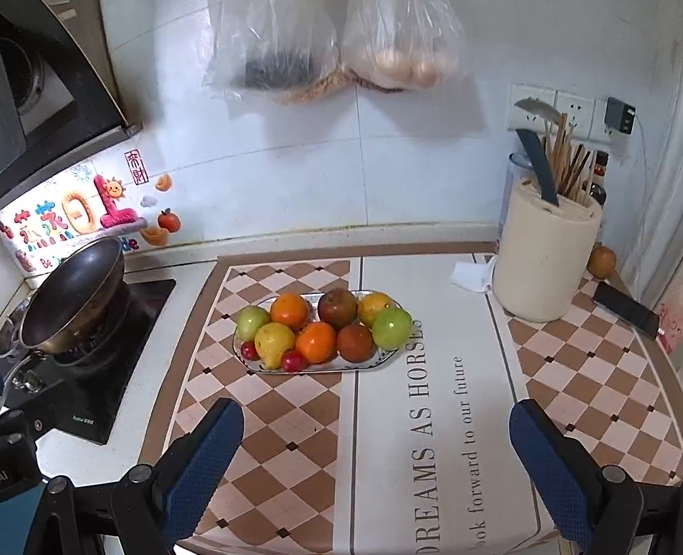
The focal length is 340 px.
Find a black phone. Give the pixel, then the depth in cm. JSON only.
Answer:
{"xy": [624, 310], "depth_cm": 47.4}

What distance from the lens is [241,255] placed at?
29.41 inches

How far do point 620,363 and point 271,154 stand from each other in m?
0.717

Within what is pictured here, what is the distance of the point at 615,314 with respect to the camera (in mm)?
477

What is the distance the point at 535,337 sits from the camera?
18.97 inches

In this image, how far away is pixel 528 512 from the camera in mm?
286

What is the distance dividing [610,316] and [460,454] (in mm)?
398

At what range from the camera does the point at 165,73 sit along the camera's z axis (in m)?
0.479

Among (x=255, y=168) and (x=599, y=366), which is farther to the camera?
(x=255, y=168)

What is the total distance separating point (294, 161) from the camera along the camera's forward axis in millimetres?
605

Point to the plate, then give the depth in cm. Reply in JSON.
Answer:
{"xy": [383, 358], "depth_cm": 47.6}

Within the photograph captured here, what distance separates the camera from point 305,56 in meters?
0.401

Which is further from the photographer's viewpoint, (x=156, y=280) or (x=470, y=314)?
(x=156, y=280)

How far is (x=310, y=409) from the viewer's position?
0.448 metres

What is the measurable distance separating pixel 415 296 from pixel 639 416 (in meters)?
0.441

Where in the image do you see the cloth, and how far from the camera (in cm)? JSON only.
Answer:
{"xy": [597, 401], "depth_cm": 37.2}

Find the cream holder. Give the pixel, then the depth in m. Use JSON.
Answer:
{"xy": [544, 264], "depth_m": 0.433}

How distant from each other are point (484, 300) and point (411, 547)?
1.368 feet

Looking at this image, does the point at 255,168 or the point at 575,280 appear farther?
the point at 255,168

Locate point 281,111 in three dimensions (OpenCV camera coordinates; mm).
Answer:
(-110, -290, 540)

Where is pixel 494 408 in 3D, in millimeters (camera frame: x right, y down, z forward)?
(207, 178, 406)
